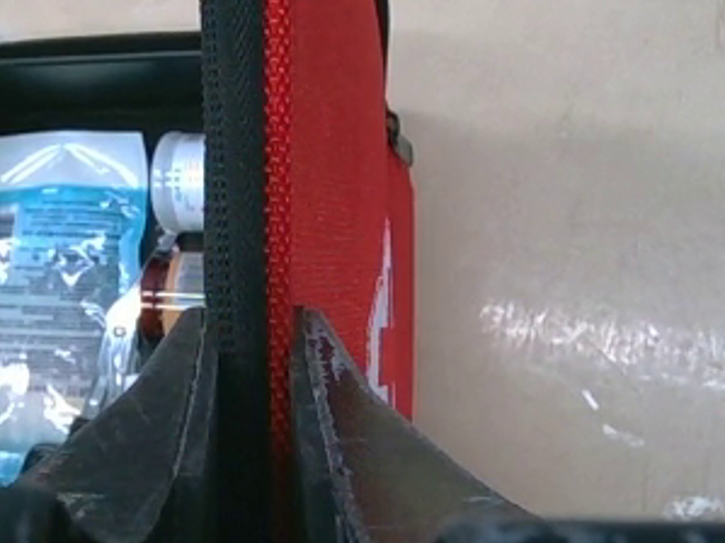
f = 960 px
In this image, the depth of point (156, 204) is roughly 16.5 inches.
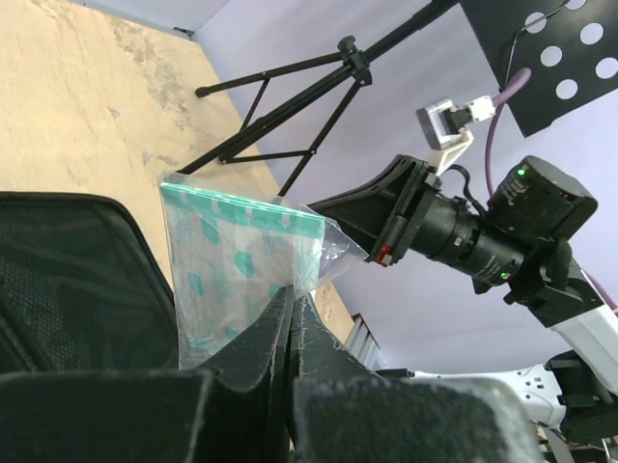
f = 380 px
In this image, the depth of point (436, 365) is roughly 33.4 inches.
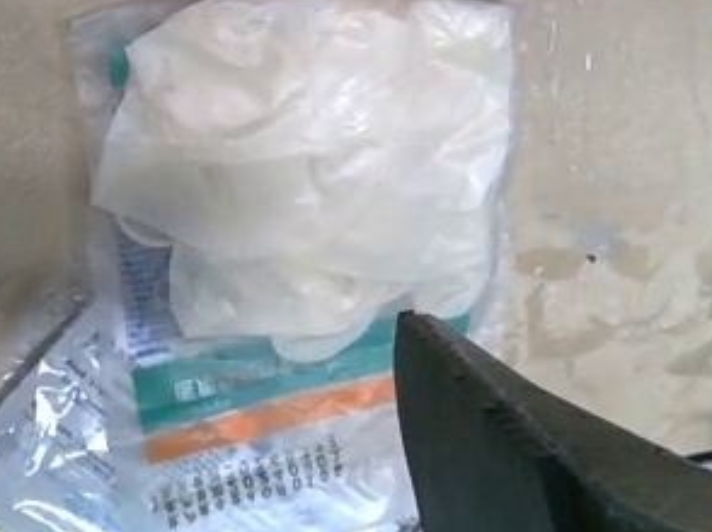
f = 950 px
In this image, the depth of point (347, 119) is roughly 7.7 inches.
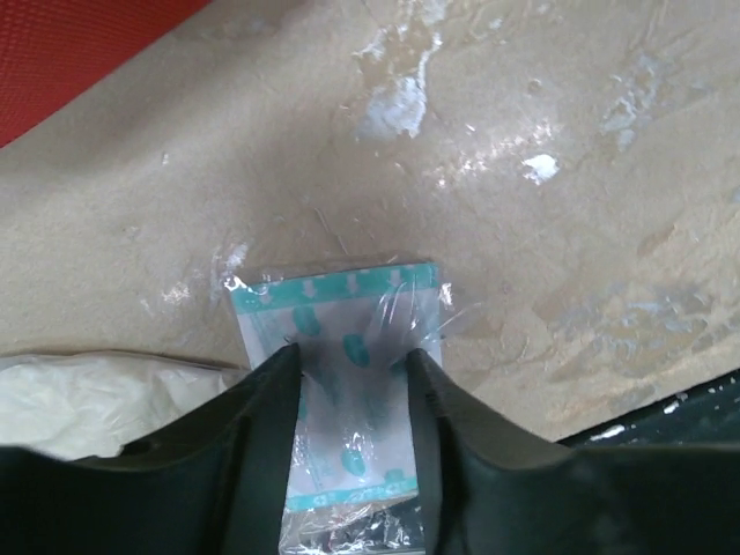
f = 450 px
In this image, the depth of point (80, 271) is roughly 5.3 inches.
